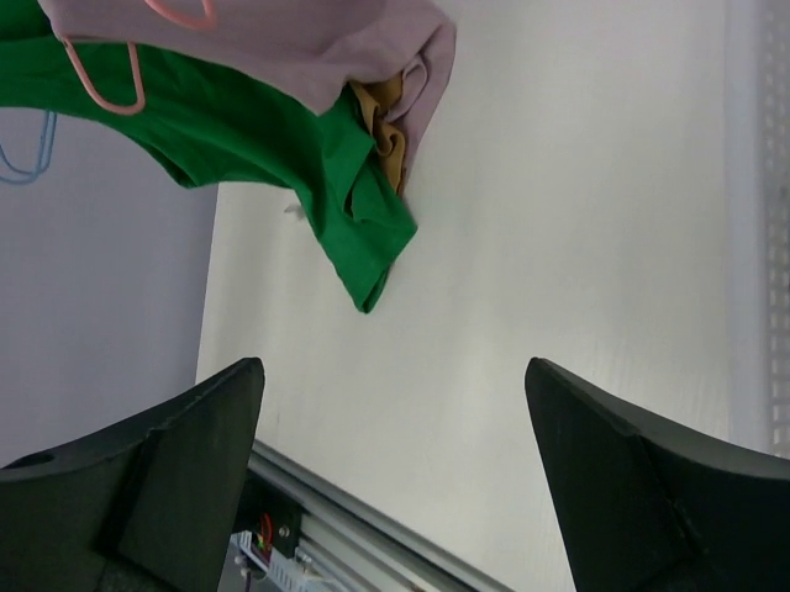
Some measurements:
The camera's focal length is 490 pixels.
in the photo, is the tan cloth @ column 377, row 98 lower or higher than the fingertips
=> higher
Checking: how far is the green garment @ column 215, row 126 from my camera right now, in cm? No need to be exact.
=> 47
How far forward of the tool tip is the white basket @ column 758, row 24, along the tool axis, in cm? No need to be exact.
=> 24
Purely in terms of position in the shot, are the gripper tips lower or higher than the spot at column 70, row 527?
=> higher
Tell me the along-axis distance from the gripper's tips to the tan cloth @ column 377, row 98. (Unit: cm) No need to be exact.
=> 42
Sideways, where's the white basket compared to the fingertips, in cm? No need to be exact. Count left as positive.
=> -23
